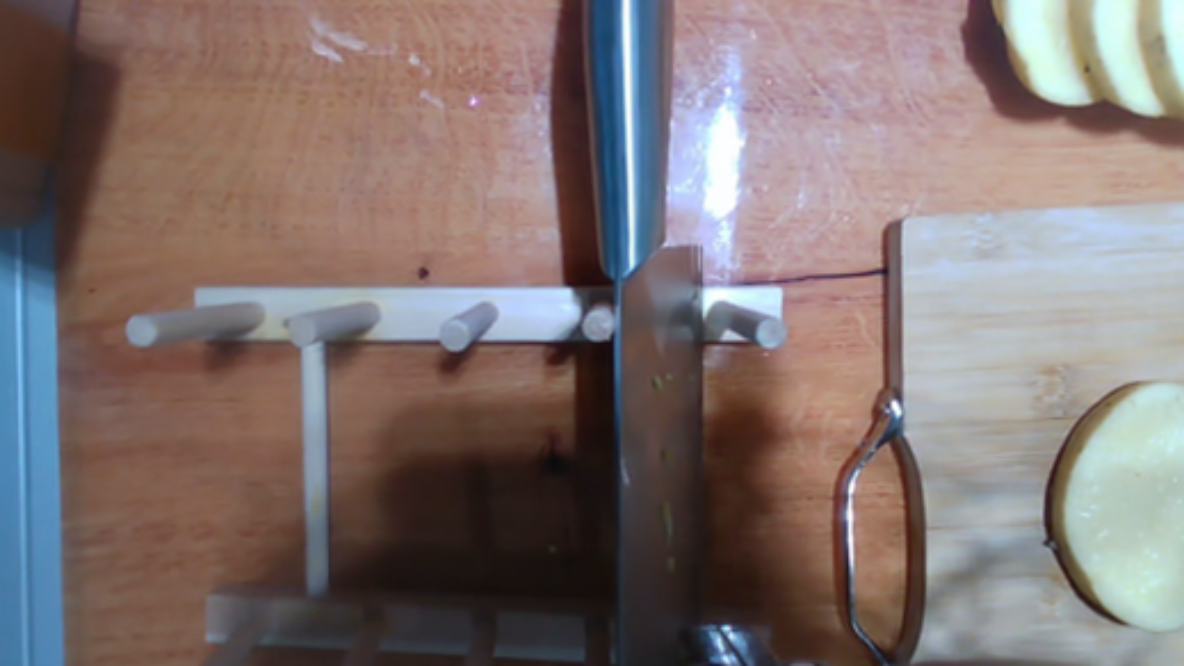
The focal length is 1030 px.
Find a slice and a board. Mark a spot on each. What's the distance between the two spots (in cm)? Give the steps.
Slice: at (1146, 486), depth ≈ 35.4 cm
Board: at (1064, 304), depth ≈ 36.1 cm
Gap across the image ≈ 6.8 cm
Depth gap = 36.1 − 35.4 = 0.7 cm
Distance = √(gap across the image² + depth gap²) = √(6.8² + 0.7²) = 6.8 cm
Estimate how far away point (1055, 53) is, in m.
0.343
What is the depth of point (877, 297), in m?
0.380
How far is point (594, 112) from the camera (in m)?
0.283
